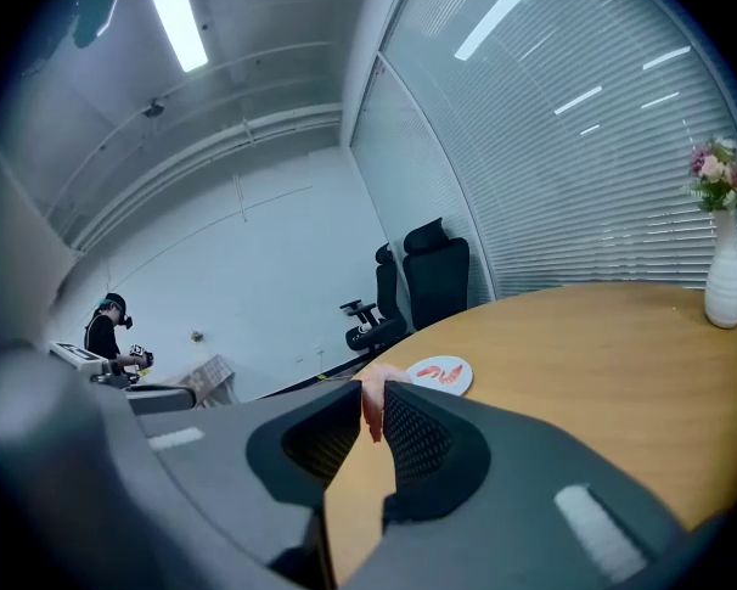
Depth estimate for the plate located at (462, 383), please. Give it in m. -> 0.301 m.
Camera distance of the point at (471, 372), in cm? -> 31.4 cm.
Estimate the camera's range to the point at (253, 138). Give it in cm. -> 131.5 cm.
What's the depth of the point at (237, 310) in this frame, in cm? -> 174.1 cm.
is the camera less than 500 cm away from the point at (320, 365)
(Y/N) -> Y.
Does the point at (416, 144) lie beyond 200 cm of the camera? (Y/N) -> N.
